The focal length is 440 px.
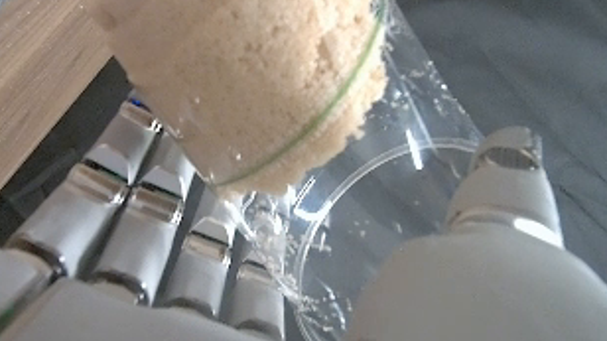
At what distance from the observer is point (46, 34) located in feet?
1.141

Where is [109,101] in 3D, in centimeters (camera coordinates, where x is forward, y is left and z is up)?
(53.5, 24.8, 8.1)

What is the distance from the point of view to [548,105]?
79.5 cm

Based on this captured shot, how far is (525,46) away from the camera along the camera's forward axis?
791 millimetres

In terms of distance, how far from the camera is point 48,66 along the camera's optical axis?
38.8cm

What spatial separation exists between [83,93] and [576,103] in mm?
779

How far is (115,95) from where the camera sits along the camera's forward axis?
540mm

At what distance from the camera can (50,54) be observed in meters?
0.377

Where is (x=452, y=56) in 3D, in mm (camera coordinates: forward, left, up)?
(740, -225, 161)

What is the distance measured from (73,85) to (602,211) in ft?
2.752

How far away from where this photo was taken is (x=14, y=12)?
287mm

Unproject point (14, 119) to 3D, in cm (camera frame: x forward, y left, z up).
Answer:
(38.9, 27.7, 4.6)

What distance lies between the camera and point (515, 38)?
30.92 inches

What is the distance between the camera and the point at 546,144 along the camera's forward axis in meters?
0.785

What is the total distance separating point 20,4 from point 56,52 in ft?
0.337
